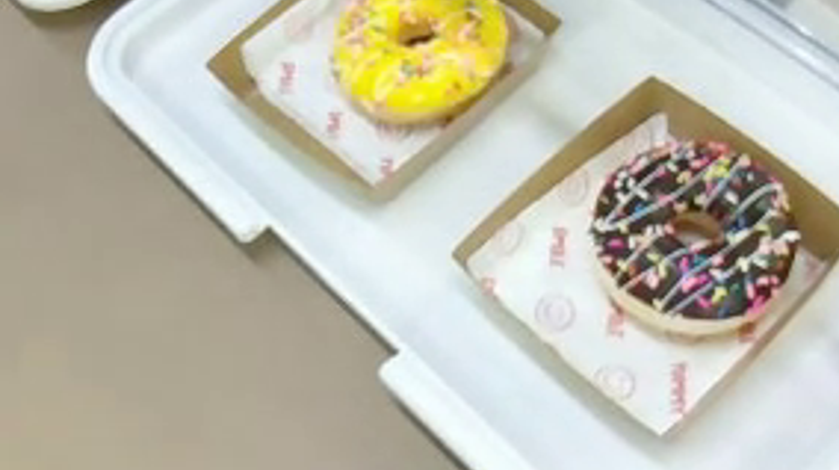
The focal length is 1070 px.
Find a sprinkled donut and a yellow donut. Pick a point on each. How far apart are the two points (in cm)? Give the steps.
Sprinkled donut: at (695, 235), depth: about 45.6 cm
Yellow donut: at (420, 48), depth: about 54.0 cm
Offset in the image plane: about 15.2 cm
Depth offset = 54.0 - 45.6 = 8.4 cm
Straight-line distance = sqrt(offset in the image plane^2 + depth offset^2) = sqrt(15.2^2 + 8.4^2) = 17.4 cm
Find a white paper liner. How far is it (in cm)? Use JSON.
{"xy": [539, 270], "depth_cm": 49.8}
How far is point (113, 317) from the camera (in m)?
0.534
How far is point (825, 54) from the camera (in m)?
0.325
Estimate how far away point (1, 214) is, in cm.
58.0
